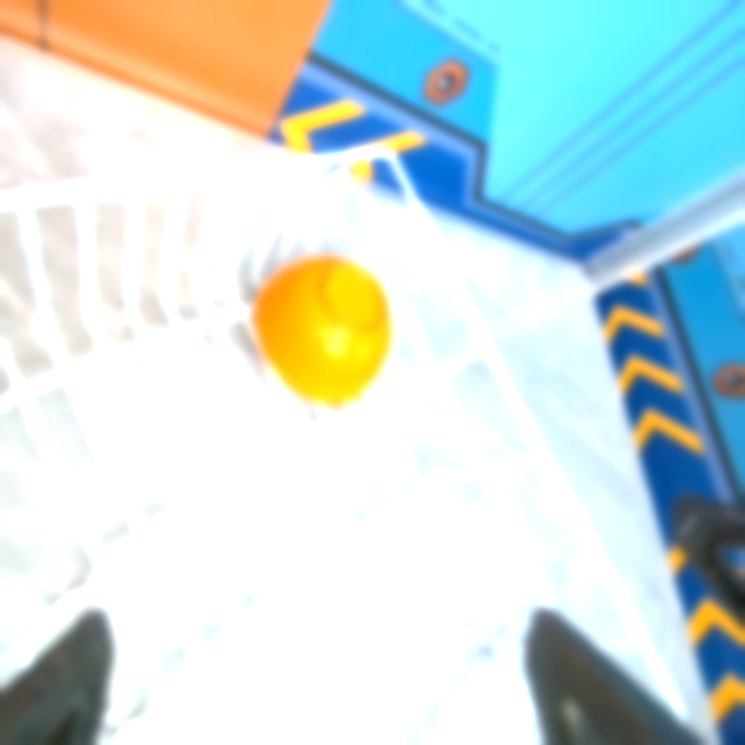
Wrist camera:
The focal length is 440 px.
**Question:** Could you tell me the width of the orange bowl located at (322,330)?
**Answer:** 10.5 centimetres

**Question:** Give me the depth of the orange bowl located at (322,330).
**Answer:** 31.5 centimetres

